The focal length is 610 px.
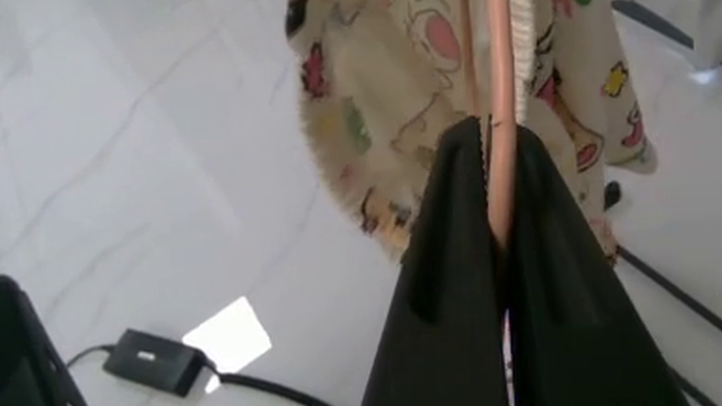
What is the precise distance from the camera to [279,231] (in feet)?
5.087

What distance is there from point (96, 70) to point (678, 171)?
1.921m

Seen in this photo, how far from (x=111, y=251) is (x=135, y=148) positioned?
37.3 centimetres

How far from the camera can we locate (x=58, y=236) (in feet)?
5.722

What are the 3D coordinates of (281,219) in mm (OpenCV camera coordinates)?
(-195, 40, 1570)

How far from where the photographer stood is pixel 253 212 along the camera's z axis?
5.294ft

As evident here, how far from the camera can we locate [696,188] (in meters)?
1.292

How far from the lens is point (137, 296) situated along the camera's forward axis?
1.544m

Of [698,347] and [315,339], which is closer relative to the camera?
[698,347]

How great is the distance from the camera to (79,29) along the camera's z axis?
7.930 feet

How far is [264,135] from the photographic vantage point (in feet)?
5.838

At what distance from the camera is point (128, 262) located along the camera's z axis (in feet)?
5.304

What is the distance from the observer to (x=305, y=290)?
1.420 metres

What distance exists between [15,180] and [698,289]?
1898 mm

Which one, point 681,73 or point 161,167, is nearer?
point 681,73

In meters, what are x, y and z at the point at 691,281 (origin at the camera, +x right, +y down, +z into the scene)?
(0.674, 0.163, 1.174)

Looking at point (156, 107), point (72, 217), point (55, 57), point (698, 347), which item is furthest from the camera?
point (55, 57)

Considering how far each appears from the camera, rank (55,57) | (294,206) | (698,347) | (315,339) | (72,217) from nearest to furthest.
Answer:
(698,347) < (315,339) < (294,206) < (72,217) < (55,57)

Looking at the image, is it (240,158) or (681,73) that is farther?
(240,158)

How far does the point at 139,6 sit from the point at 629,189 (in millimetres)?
1977

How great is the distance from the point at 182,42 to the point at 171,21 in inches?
6.59

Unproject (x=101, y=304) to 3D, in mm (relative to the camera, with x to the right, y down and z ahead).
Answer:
(-615, 239, 1559)

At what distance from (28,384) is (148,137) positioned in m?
1.547
